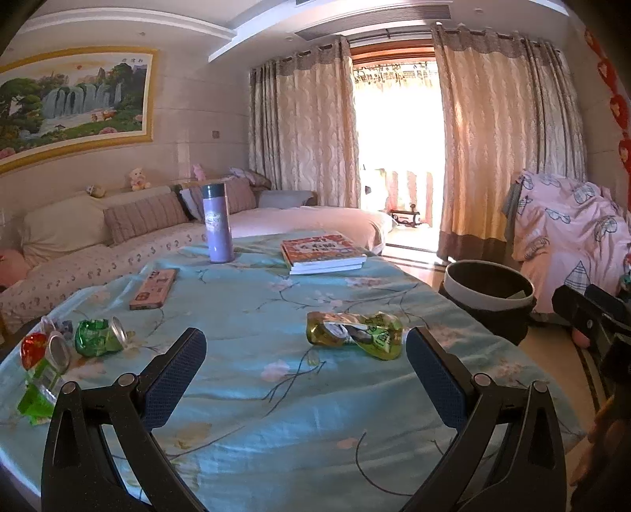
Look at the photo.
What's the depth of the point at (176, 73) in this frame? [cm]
162.5 cm.
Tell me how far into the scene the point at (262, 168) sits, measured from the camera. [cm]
About 265.4 cm.
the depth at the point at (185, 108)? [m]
1.857 m or so.
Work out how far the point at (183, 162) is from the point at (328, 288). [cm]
Close to 218.4 cm.
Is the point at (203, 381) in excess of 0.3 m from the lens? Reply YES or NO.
NO
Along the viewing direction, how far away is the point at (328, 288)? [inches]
It's 16.8 in away.
